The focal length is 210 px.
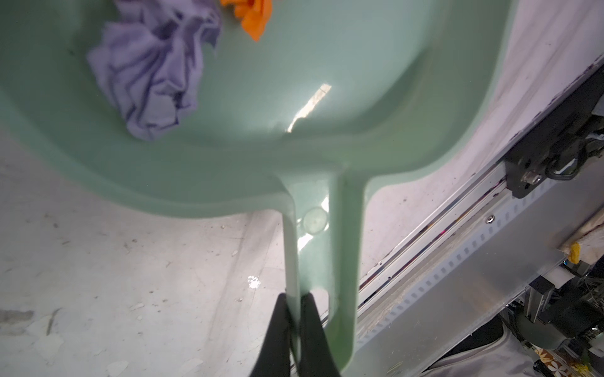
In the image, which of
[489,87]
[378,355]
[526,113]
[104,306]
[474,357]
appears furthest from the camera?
[474,357]

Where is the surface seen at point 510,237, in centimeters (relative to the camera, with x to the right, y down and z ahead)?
(27.6, 6.3, 27.5)

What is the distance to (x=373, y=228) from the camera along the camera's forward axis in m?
0.158

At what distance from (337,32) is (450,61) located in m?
0.049

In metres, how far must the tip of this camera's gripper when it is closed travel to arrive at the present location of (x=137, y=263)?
0.078

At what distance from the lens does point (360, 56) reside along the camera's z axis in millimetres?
85

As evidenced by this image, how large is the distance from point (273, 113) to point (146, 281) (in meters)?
0.103

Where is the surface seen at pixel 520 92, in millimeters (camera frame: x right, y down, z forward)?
(148, -58, 141)

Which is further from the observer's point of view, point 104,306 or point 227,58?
point 104,306

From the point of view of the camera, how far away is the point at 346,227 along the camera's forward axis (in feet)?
0.254

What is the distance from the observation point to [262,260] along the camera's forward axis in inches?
5.18

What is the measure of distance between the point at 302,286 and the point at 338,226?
26mm

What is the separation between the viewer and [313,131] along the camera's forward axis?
90mm

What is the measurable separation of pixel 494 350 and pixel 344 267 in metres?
1.053

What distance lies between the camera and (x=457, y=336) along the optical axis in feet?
1.547

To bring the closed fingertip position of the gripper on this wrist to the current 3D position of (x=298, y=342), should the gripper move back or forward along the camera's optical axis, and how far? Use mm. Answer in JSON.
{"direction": "back", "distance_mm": 23}

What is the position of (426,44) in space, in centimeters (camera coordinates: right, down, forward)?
(5.5, -5.6, 9.0)

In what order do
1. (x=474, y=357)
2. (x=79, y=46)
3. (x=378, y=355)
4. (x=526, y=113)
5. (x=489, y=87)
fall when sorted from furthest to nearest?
(x=474, y=357)
(x=378, y=355)
(x=526, y=113)
(x=489, y=87)
(x=79, y=46)

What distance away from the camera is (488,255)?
0.279 metres

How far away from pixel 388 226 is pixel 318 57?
0.420 ft

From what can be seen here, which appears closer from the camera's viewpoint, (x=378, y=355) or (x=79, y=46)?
(x=79, y=46)

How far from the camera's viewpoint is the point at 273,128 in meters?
0.085

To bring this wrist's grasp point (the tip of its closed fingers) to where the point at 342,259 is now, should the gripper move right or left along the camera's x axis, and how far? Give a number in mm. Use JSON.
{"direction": "right", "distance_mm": 19}

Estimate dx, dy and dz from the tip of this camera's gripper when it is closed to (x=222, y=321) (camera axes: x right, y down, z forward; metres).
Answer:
(-0.051, 0.038, 0.055)

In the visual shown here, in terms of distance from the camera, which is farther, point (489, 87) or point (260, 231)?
point (260, 231)

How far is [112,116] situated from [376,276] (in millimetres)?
219

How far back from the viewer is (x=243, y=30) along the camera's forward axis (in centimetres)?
6.8
